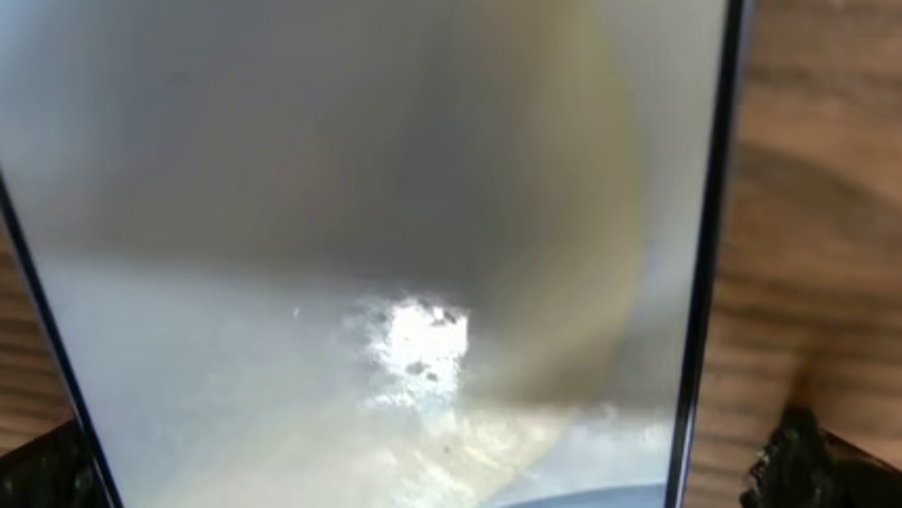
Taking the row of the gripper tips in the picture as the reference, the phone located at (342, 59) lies above it.
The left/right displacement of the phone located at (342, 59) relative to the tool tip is 0.011 m left.
